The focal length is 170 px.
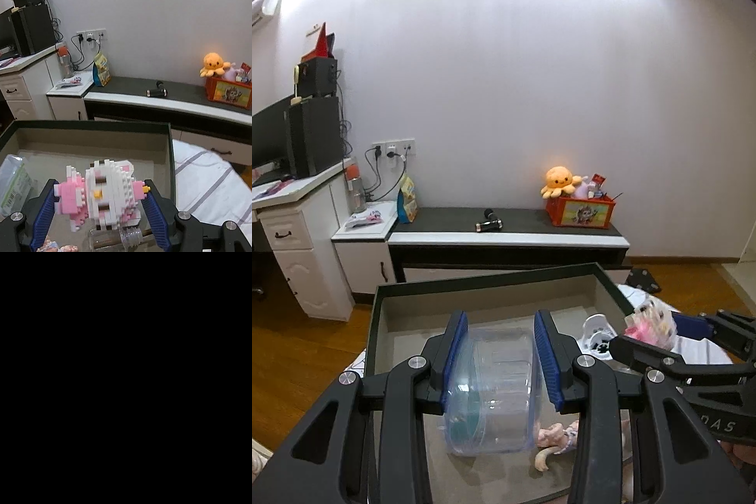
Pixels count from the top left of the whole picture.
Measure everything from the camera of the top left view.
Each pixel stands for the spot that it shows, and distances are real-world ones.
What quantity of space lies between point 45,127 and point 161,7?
1.061 metres

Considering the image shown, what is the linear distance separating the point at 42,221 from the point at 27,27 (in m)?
1.227

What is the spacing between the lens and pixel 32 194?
20.6 centimetres

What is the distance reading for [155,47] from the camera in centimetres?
108.3

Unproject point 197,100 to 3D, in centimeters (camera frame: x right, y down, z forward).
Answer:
(44.1, -15.9, 97.7)

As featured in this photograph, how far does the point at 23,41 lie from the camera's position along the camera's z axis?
92.2 cm

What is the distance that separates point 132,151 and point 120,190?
6.93 inches

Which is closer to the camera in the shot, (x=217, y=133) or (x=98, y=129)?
(x=98, y=129)

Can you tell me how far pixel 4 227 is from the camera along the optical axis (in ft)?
0.171

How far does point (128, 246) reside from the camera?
0.478 ft

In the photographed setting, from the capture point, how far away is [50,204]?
0.084 m

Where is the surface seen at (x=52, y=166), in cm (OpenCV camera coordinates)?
(-11.7, 6.4, 25.1)

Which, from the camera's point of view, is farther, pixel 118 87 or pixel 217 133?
pixel 118 87

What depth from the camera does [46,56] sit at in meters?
1.053

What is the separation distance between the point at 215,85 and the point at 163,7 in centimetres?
58.1

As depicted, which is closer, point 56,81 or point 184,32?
point 184,32

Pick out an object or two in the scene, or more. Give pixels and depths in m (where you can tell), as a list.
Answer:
- small doll [51, 250]: 0.117 m
- glass bottle [116, 245]
- shallow dark-rimmed box [86, 124]: 0.256 m
- clear plastic pack [10, 186]
- striped white bedsheet [213, 186]: 0.211 m

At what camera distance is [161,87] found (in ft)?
3.462
